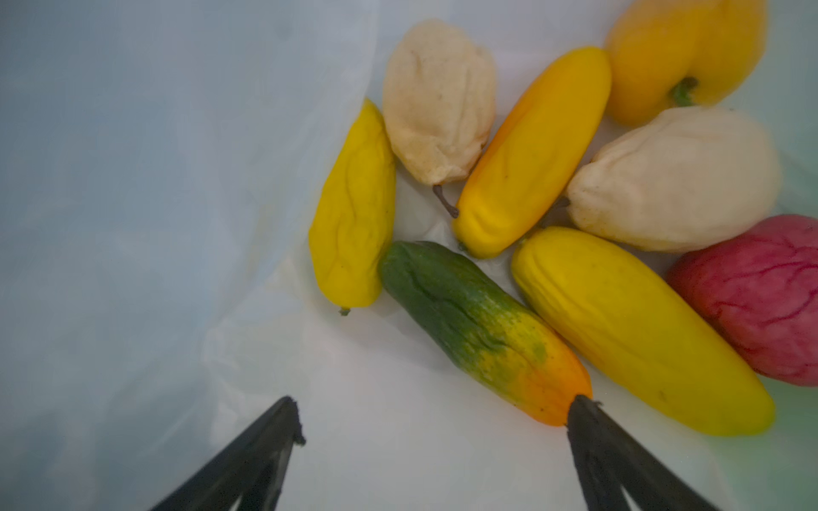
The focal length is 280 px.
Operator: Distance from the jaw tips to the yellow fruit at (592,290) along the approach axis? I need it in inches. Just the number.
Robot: 2.3
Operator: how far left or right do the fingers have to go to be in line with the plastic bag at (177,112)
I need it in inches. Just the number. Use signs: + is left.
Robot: 7.8
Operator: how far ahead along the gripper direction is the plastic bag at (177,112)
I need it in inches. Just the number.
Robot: 7.2
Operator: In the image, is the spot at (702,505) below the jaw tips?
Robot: yes
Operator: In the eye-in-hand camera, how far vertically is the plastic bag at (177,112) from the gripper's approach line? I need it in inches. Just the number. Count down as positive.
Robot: -3.1
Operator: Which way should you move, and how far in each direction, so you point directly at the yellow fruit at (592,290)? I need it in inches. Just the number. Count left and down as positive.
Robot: -3.3, -0.3
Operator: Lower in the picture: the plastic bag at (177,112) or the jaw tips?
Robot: the jaw tips
